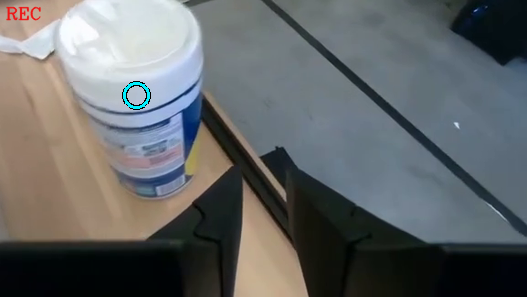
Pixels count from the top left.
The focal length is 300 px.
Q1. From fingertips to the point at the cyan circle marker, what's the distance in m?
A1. About 0.131 meters

